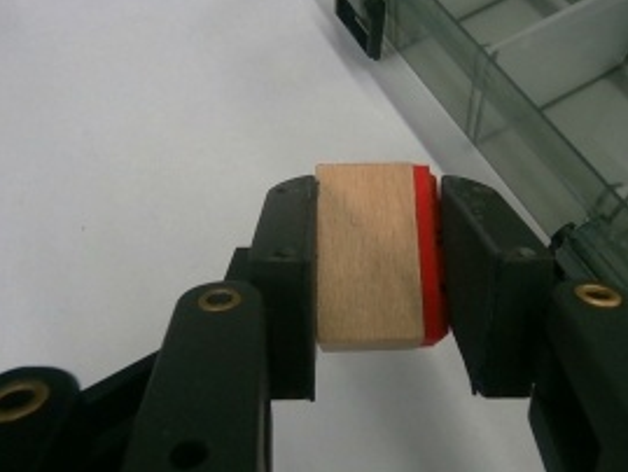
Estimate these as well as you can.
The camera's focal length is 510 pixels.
closer to camera: the spot at pixel x=38, y=190 or the spot at pixel x=433, y=325? Use a full sentence.
Between the spot at pixel x=38, y=190 and the spot at pixel x=433, y=325, the one more in the foreground is the spot at pixel x=433, y=325.
Give me the direct distance from the spot at pixel x=232, y=54 to the spot at pixel x=484, y=85. No need to be exact. Use a full sentence.
The 3D distance between the spot at pixel x=232, y=54 and the spot at pixel x=484, y=85 comes to 0.11 meters.
What's the additional depth of the spot at pixel x=117, y=167 compared with the spot at pixel x=59, y=365? No need to be exact. Use a full sentence.
The depth gap between the spot at pixel x=59, y=365 and the farther spot at pixel x=117, y=167 is 0.03 meters.
